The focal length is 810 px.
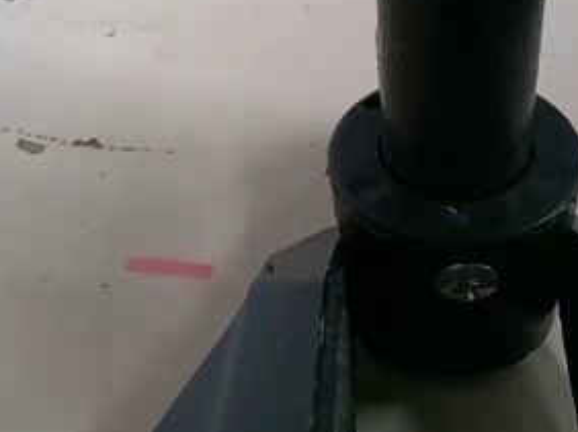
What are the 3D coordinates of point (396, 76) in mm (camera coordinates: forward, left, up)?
(75, -10, 13)

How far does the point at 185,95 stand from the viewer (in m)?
0.13

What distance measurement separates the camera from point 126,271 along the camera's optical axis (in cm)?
11.1

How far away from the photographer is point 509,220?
3.10 inches

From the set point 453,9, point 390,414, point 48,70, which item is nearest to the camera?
point 453,9

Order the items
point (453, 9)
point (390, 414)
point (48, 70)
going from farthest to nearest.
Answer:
point (48, 70), point (390, 414), point (453, 9)

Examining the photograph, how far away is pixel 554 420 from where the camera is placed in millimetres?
97

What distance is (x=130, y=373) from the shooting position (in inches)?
3.98

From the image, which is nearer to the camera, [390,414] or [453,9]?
[453,9]

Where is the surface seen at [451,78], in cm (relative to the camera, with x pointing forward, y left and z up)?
(7.1, -1.5, 1.2)

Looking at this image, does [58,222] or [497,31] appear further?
[58,222]

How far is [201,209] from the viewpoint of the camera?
0.12m

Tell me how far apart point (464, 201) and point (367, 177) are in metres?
0.01

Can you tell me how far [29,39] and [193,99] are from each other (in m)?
0.03

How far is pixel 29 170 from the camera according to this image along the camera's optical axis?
124 millimetres

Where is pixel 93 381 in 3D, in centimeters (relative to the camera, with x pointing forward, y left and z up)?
(10.0, 2.3, -2.0)

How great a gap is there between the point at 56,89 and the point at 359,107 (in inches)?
2.48

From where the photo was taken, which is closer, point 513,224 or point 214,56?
point 513,224

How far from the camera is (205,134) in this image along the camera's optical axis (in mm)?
128

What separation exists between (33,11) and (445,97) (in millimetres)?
99

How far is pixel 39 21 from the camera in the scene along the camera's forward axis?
14.6cm

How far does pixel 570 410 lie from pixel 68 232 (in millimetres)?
70
